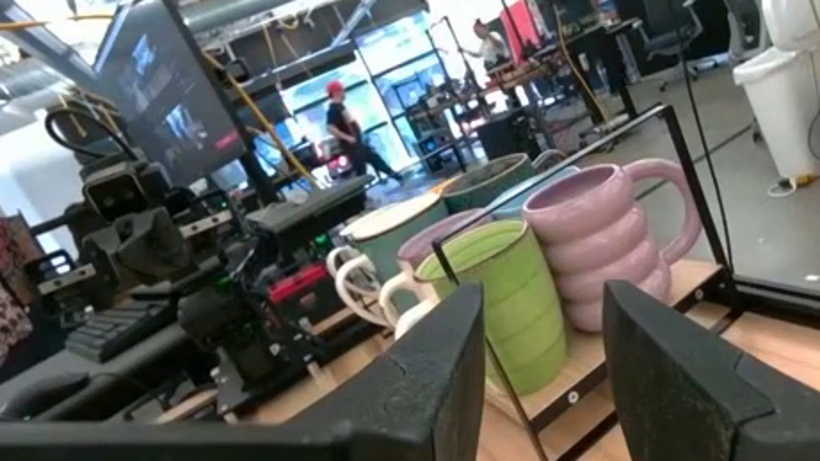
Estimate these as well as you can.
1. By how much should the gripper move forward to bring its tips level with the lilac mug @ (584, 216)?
26.8 cm
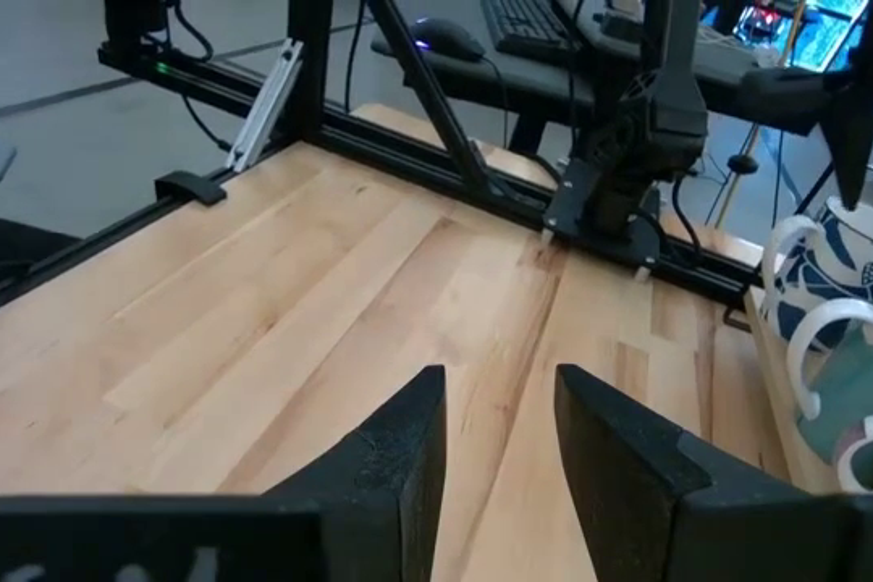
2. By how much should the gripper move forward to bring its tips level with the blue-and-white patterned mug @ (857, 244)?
26.3 cm
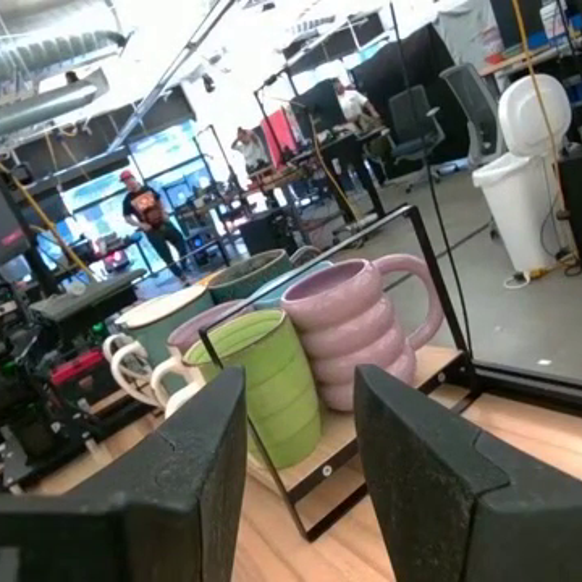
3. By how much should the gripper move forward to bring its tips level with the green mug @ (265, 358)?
23.2 cm
